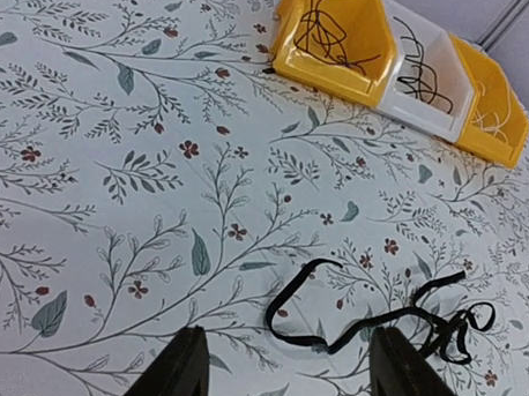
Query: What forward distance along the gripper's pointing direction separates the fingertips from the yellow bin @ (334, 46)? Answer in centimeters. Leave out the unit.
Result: 43.4
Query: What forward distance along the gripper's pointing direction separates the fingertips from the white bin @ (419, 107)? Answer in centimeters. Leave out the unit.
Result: 34.4
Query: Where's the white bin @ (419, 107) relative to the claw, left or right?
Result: right
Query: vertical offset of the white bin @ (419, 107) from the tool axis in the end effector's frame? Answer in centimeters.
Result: 5.8 down
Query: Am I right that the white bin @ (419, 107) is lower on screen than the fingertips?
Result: no
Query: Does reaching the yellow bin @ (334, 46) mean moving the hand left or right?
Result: right
